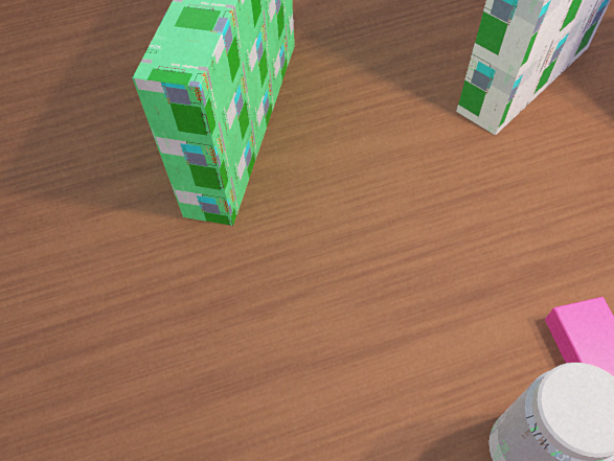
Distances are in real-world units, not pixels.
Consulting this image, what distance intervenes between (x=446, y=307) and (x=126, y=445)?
1.015 feet

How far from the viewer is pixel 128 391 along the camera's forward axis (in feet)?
1.671

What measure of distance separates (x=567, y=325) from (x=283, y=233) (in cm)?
27.6

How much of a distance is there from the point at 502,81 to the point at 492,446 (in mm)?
358

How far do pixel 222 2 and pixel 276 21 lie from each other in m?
0.151

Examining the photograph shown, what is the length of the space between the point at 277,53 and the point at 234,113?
0.158 m

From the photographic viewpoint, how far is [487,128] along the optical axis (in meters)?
0.660

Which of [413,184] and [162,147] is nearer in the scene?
[162,147]

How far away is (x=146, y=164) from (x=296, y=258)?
20.8 centimetres

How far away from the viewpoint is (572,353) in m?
0.498

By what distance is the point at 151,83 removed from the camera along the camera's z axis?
45.2cm

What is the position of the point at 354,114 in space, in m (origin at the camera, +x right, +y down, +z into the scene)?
(0.054, -0.134, 0.683)

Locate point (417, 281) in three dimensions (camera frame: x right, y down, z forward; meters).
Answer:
(0.106, 0.049, 0.562)

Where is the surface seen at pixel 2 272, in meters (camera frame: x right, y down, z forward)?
(-0.304, 0.042, 0.579)

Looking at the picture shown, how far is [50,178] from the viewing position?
64.4 centimetres

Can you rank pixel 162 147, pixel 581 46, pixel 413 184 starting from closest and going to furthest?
pixel 162 147
pixel 413 184
pixel 581 46

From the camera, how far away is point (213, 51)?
46.4 centimetres

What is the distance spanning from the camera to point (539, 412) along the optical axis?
37.1 centimetres

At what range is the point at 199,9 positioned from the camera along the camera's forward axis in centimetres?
49.3

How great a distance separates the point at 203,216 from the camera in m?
0.600

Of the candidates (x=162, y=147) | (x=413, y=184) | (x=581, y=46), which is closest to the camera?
(x=162, y=147)

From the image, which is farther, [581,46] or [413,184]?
[581,46]
